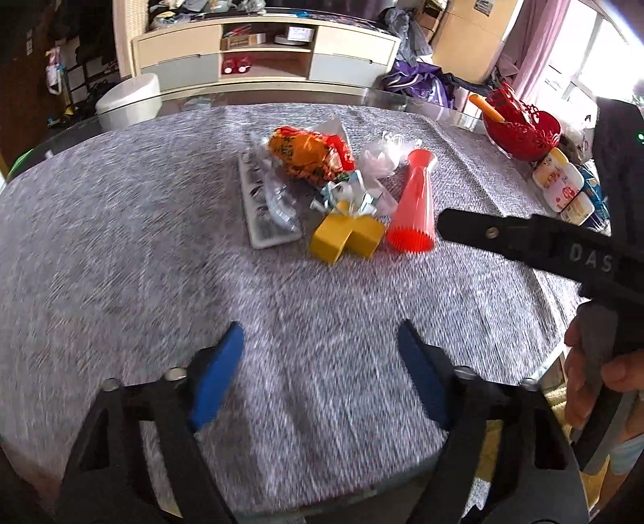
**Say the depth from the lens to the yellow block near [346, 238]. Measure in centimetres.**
16.1

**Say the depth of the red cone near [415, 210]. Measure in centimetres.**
16.5

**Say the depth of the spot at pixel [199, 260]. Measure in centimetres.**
15.3

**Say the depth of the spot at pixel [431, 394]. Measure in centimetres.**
7.8

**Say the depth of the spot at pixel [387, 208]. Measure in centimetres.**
19.9

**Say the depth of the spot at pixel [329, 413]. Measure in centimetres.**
12.0

